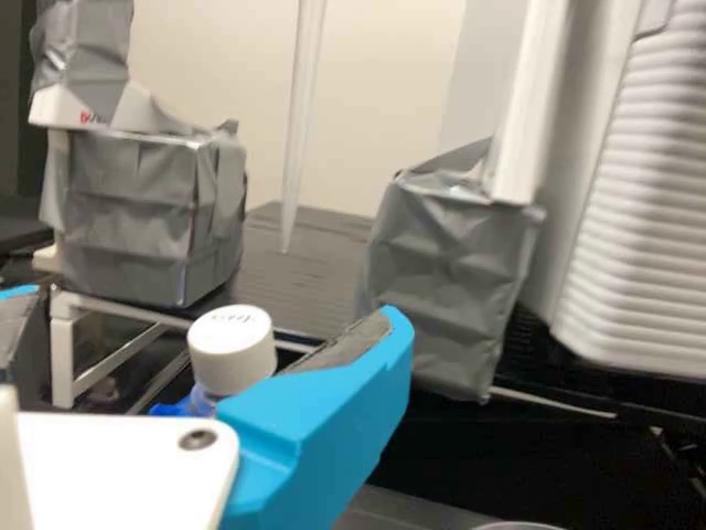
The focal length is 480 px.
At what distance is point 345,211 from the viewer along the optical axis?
850 mm

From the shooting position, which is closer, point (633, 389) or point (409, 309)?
point (409, 309)

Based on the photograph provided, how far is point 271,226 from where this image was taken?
63.4 centimetres

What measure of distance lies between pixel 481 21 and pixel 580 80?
0.22 metres

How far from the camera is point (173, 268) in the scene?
31.8cm

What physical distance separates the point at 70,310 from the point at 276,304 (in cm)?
14.4

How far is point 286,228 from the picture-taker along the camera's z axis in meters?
0.27

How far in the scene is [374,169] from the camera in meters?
0.82

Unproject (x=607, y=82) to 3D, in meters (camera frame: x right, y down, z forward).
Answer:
(0.135, -0.098, 0.258)

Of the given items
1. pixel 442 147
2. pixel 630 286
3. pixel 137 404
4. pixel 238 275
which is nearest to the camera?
pixel 630 286

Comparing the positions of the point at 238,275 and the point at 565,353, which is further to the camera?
the point at 238,275

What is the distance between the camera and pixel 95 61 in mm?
302

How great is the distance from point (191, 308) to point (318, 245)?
25.6cm

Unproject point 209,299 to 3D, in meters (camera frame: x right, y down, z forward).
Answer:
(-0.107, 0.025, 0.359)

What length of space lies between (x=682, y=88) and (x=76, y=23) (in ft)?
1.05

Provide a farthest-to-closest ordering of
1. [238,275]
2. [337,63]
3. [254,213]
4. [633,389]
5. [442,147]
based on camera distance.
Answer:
[337,63] > [254,213] > [442,147] > [238,275] > [633,389]

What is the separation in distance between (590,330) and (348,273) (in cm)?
26.9

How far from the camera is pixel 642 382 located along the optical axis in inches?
12.62

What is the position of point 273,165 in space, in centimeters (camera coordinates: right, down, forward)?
(-14.2, -18.1, 86.0)

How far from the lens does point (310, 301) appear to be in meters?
0.39

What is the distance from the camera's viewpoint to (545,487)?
472 mm

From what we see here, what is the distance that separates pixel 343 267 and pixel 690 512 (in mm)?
402

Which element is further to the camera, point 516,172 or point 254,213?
point 254,213
